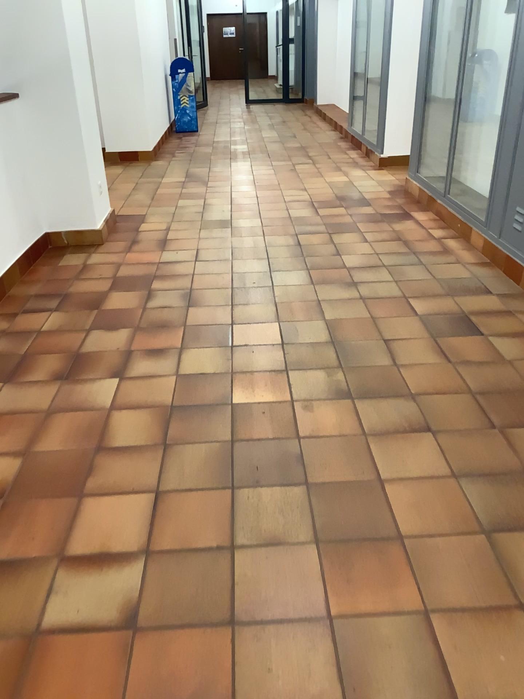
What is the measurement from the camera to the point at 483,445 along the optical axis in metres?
2.10

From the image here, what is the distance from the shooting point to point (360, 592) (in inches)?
61.1

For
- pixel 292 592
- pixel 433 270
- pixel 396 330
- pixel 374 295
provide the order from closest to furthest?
pixel 292 592 → pixel 396 330 → pixel 374 295 → pixel 433 270

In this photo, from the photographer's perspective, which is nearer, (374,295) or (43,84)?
(374,295)

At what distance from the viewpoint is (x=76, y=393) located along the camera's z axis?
2.49m

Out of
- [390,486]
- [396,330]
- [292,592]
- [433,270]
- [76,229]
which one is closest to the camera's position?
[292,592]

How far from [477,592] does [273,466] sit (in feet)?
2.49

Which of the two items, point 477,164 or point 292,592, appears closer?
point 292,592

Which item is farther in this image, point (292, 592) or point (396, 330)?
point (396, 330)

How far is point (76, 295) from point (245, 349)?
50.1 inches

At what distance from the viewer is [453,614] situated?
148 centimetres

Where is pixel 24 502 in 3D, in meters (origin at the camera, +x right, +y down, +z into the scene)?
(-0.77, 0.52, 1.89)

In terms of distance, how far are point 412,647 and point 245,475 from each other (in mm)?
774

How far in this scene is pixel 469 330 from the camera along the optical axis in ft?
9.55

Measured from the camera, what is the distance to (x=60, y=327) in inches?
121

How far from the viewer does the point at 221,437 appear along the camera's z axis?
2195 millimetres

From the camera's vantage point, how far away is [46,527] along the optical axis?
179 cm

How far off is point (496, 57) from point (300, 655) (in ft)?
13.8

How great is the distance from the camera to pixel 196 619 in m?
1.49

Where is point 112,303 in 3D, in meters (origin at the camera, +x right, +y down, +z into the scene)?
(-0.86, -0.22, 3.35)

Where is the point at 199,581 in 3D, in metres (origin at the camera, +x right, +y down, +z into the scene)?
(-0.17, 0.66, 1.60)

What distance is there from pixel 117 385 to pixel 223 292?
1101 millimetres

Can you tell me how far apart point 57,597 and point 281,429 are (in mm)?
984
